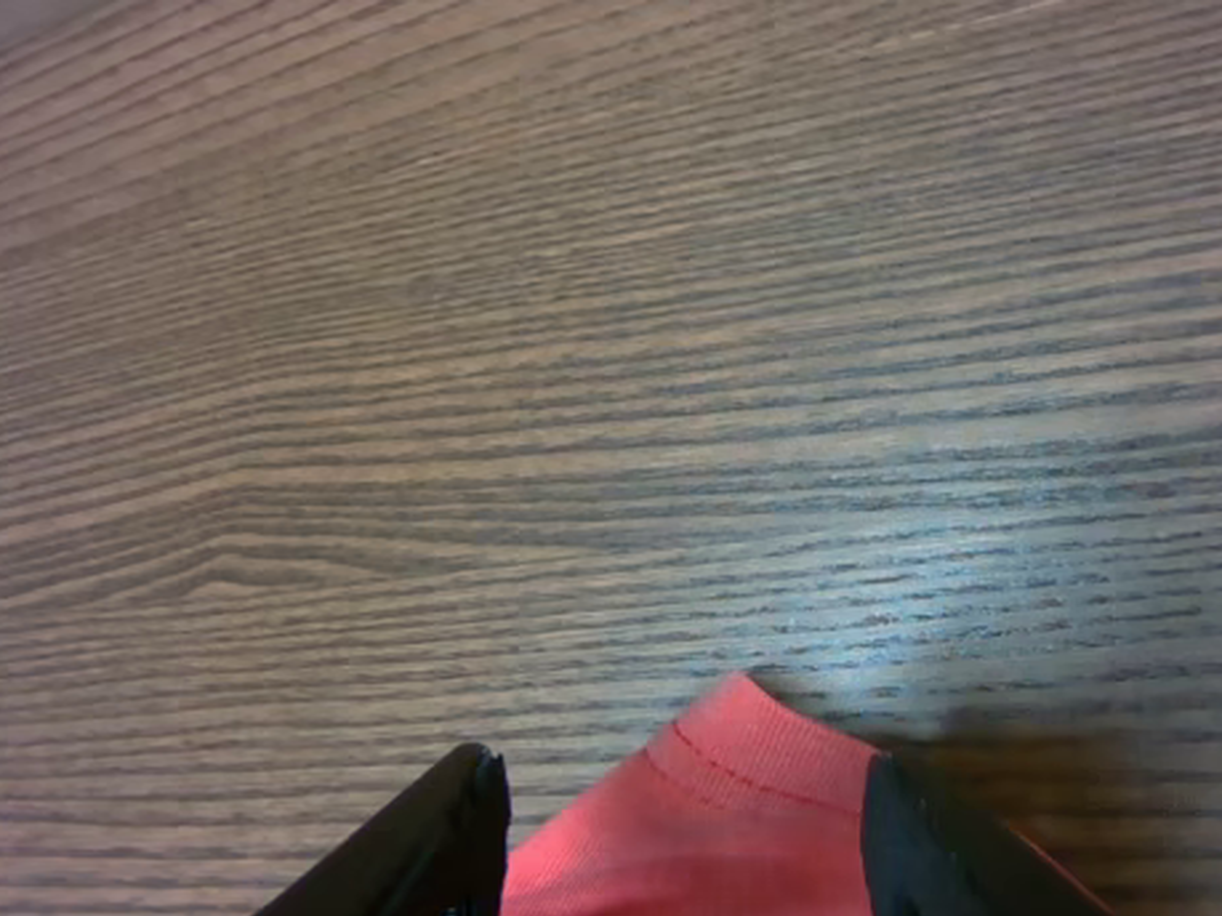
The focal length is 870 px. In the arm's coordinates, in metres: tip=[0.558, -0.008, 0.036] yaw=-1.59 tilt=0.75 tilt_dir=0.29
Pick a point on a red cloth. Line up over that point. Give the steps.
Red cloth: at (693, 864)
Going straight down, the gripper lands at: (749, 776)
Error right in the image ≈ -0.009 m
Error up in the image ≈ -0.012 m
Image right, in the arm's axes = (cos(yaw), sin(yaw)) = (cos(-1.59), sin(-1.59)) = (-0.019, -1.000)
Image up, in the arm's axes = (-sin(yaw), cos(yaw)) = (1.000, -0.019)
Move = error right × image right + error up × image up = -0.009 × (-0.019, -1.000) + (-0.012) × (1.000, -0.019) = (-0.012, 0.009) m
Target = tip + move = (0.558, -0.008) + (-0.012, 0.009) = (0.546, 0.001) m
Length of the move = √((-0.012)² + 0.009²) = 0.015 m
Lined up already (within 0.02 m)? 0.015 < 0.02, so yes
